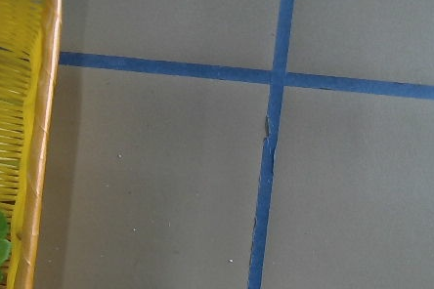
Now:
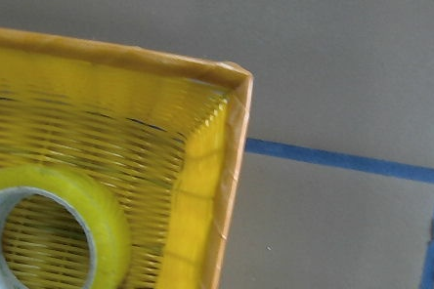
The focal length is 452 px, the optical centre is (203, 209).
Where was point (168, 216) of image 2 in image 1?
[22, 131]
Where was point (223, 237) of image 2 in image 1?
[44, 130]
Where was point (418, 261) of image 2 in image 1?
[257, 157]
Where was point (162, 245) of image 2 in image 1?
[19, 159]
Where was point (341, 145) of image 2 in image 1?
[178, 55]
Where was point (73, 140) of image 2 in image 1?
out of view
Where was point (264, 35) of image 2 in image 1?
out of view
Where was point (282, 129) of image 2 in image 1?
[123, 44]
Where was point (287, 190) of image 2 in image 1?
[132, 101]
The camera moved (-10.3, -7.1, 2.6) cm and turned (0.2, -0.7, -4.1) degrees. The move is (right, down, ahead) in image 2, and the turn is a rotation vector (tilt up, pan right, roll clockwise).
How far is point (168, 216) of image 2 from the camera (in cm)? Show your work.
Same point in image 1: (22, 131)
Lens distortion: small
Corrected for the turn = (22, 131) rotated by (-0.2, 0.7, 4.1) degrees = (34, 121)
Shift in x = 34 − 168 = -134 px
Pixels from centre = 34 − 203 = -169 px
Depth = (focal length × move right − pixels from centre × move ahead) / shift = (452 × (-10.3) − (-169) × 2.6) / (-134) = (-4655.6 − (-439.4)) / (-134) = -4216.2 / (-134) = 31.5 cm
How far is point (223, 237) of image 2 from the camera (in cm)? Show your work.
Same point in image 1: (44, 130)
Lens distortion: small
Corrected for the turn = (44, 130) rotated by (-0.2, 0.7, 4.1) degrees = (56, 121)
Shift in x = 56 − 223 = -167 px
Pixels from centre = 56 − 203 = -147 px
Depth = (focal length × move right − pixels from centre × move ahead) / shift = (452 × (-10.3) − (-147) × 2.6) / (-167) = (-4655.6 − (-382.2)) / (-167) = -4273.4 / (-167) = 25.6 cm
